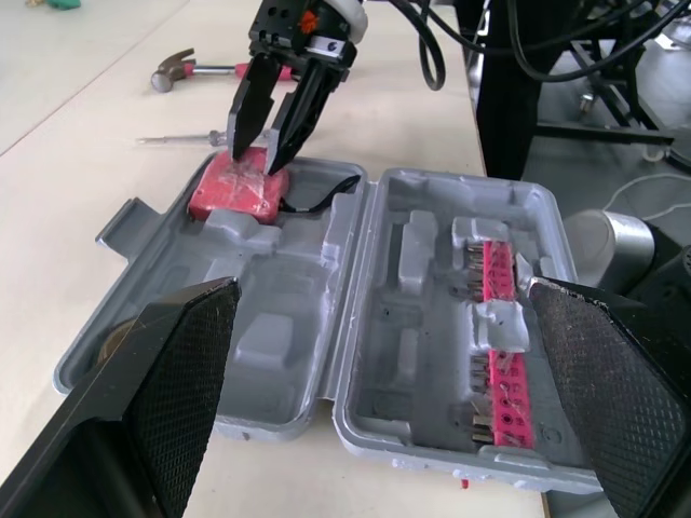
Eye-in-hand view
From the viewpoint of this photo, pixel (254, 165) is 0.296 m away.
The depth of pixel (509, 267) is 0.244 m.
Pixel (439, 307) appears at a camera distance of 0.235 m.
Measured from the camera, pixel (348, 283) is 0.235 m away.
